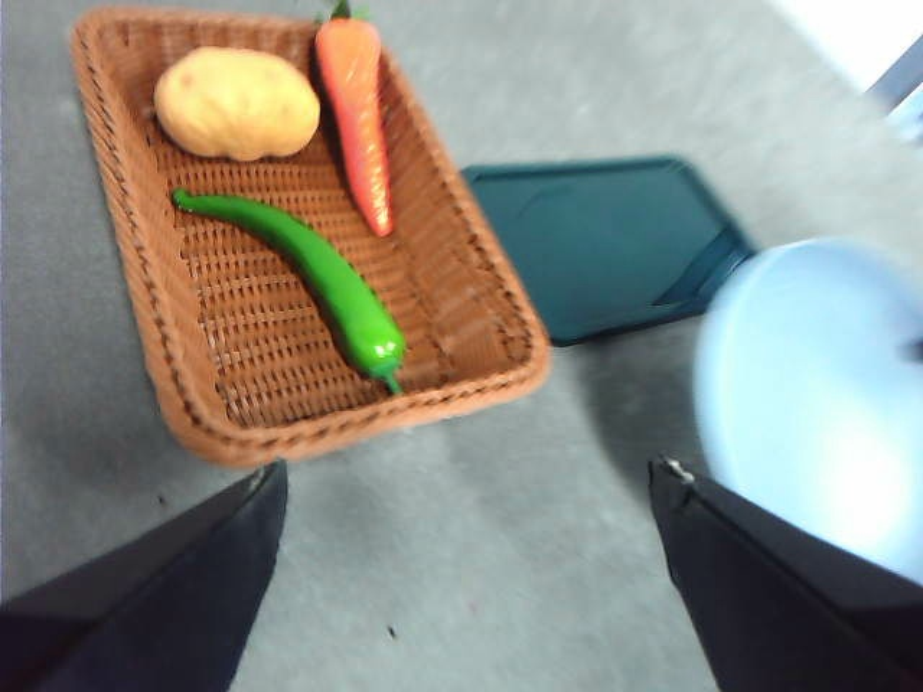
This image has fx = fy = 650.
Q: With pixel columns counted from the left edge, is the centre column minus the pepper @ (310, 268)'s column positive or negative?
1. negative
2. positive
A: 2
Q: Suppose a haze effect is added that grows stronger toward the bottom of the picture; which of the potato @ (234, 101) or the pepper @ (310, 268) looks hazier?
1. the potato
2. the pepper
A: 2
